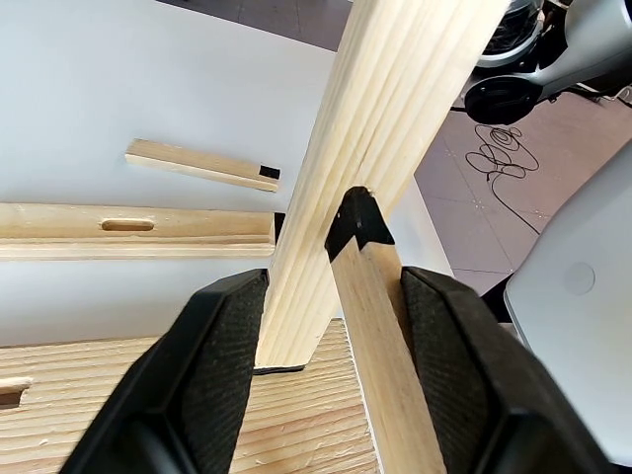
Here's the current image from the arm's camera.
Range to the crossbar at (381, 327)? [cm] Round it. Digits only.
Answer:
9
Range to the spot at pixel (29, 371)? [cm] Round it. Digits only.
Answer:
14
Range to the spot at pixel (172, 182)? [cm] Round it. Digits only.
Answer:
25
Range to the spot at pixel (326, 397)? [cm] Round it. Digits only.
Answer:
18
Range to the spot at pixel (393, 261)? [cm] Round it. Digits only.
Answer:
10
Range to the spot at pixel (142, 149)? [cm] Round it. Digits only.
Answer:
25
